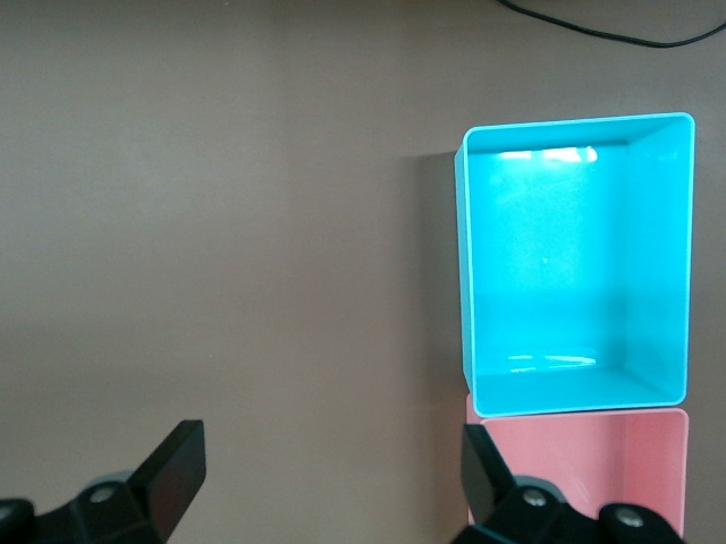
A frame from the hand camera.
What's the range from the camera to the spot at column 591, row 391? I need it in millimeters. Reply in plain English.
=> 525 mm or so.
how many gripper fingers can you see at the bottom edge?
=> there are two gripper fingers.
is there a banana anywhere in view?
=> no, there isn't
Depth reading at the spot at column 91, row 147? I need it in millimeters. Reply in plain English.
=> Its depth is about 564 mm.
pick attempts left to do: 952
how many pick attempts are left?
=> there are 952 pick attempts left.
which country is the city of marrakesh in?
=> marrakesh is in morocco.
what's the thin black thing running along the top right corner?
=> a cable
